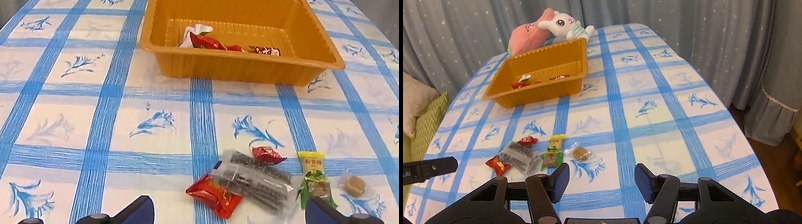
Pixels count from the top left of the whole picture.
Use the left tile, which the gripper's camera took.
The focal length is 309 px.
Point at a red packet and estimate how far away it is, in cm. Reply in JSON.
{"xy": [214, 195], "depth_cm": 27.5}
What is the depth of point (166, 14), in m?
0.488
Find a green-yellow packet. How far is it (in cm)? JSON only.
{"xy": [315, 181], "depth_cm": 31.1}
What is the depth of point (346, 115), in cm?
41.7
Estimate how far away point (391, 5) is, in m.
0.951
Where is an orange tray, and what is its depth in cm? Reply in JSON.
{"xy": [321, 30], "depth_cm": 44.6}
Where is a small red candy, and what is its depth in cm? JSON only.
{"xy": [269, 155], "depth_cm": 31.3}
